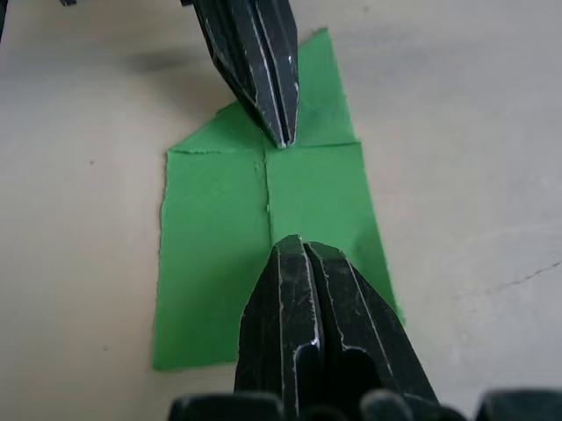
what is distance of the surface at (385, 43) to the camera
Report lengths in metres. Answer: approx. 0.170 m
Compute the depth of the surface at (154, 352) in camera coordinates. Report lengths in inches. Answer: approx. 3.9 in
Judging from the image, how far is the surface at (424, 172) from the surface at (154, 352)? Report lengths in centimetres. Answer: approx. 11.4 cm
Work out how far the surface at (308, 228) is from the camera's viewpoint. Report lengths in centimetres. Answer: approx. 11.9 cm
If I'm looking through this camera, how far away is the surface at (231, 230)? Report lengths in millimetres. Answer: approx. 119 mm
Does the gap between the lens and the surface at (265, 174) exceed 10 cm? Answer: yes
